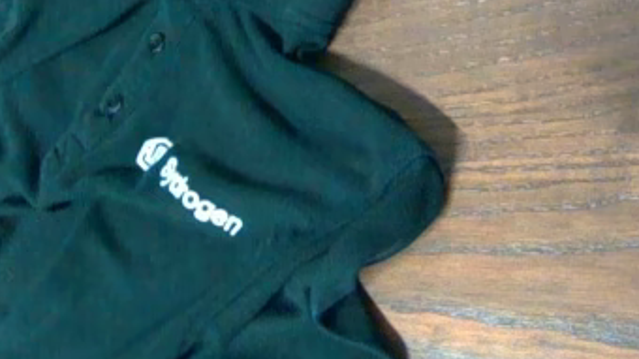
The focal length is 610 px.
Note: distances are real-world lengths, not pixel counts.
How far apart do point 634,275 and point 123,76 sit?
11.77 inches

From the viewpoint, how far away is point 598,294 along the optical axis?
0.224 meters

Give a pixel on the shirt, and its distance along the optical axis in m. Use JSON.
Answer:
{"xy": [74, 269], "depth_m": 0.378}

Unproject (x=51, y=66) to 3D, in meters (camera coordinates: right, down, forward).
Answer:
(-0.170, -0.071, 0.417)

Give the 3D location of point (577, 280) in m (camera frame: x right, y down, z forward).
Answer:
(0.102, 0.040, 0.230)

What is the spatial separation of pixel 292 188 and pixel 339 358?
86 millimetres

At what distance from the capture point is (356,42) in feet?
1.029

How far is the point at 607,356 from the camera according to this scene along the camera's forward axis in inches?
8.55

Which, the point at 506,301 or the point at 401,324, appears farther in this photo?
the point at 401,324

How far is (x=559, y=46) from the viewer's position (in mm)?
256

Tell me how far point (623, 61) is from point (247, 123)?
0.182 metres

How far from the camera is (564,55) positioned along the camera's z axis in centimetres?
25.4

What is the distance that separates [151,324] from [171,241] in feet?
0.149

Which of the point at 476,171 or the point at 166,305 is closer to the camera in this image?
the point at 476,171

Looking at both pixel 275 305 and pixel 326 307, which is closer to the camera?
pixel 326 307

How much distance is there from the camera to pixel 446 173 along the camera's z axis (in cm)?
27.1

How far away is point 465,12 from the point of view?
285mm

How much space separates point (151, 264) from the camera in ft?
1.128
